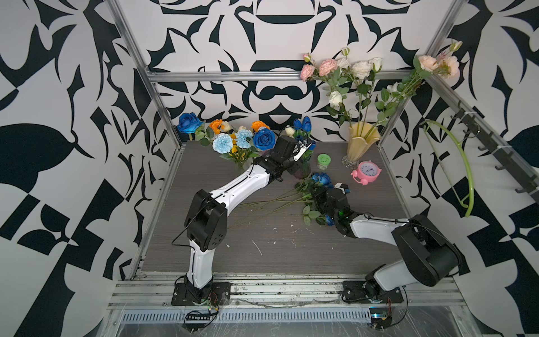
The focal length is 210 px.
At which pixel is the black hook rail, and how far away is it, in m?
(507, 161), 0.564 m
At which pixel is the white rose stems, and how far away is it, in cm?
(363, 71), 87.1 cm
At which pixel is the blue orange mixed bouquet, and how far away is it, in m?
(237, 143), 0.735 m
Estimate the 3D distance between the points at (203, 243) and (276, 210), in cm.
49.2
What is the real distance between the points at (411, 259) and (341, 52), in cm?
78.7
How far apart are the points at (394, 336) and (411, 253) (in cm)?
43.6
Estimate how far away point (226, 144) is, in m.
0.74
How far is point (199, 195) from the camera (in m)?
0.51
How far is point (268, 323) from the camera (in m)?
0.70
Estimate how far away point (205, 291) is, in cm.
64.7
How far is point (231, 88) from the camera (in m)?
1.01
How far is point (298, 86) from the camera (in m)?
1.02
